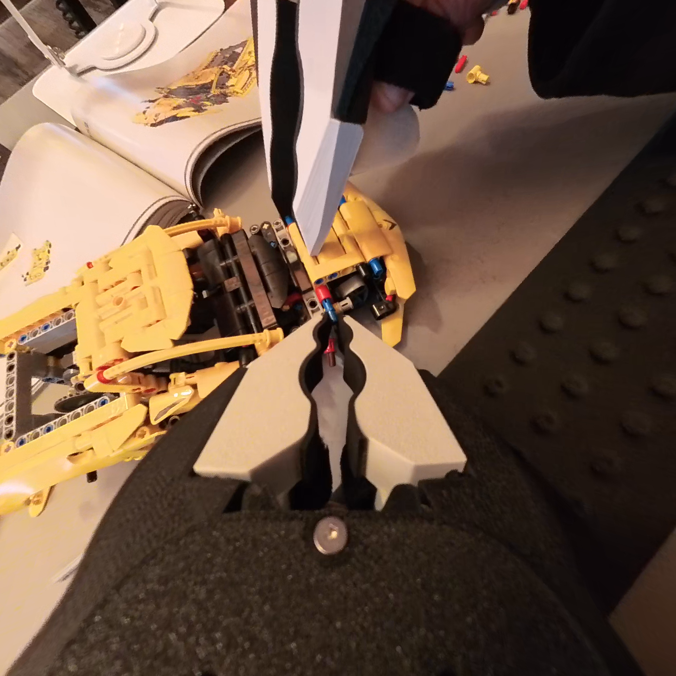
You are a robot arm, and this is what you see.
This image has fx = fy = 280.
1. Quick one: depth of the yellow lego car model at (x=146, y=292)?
5.2 inches
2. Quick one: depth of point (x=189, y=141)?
8.5 inches
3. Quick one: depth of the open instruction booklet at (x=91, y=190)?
9.1 inches
